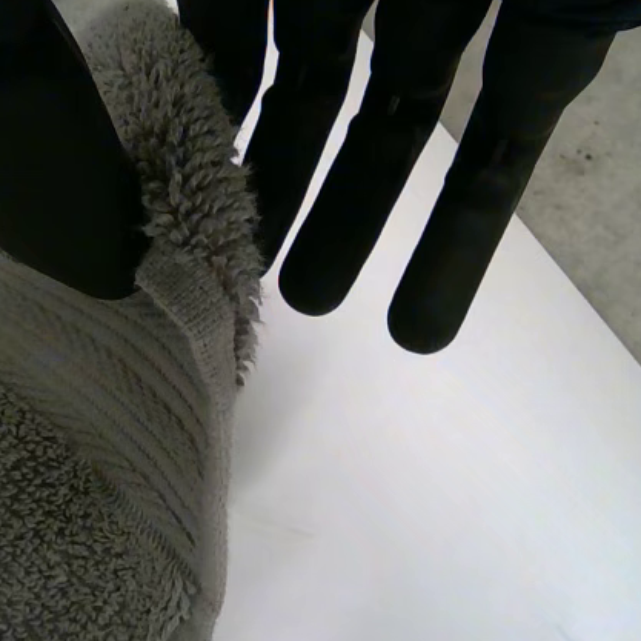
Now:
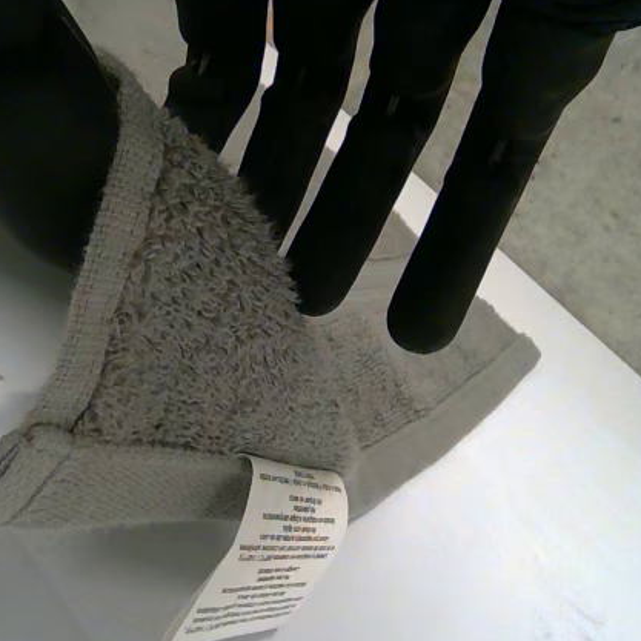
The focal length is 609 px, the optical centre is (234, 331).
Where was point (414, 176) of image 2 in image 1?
hidden
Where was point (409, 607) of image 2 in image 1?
[426, 639]
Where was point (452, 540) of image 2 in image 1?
[465, 573]
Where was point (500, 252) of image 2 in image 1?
[536, 242]
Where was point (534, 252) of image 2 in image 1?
[570, 246]
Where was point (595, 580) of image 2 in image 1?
[580, 603]
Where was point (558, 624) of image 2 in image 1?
out of view
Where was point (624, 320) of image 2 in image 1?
out of view
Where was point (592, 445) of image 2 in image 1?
[595, 462]
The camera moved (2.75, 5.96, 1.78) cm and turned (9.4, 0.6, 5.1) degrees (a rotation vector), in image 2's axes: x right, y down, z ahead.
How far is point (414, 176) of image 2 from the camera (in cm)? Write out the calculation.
In image 1: hidden, so can't triangulate
Depth ≈ 59.4 cm
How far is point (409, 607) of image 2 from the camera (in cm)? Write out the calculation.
In image 1: (426, 639)
Lens distortion: small
Without the rotation = (426, 639) rotated by (-9.4, -0.6, -5.1) degrees = (472, 755)
Parallax in y = 755 − 607 = 148 px
Pixels from centre = 755 − 331 = 424 px
Depth = (focal length × move down − pixels from centre × move ahead) / parallax = (609 × 5.96 − 424 × 1.78) / 148 = (3629.64 − 754.72) / 148 = 2874.92 / 148 = 19.4 cm
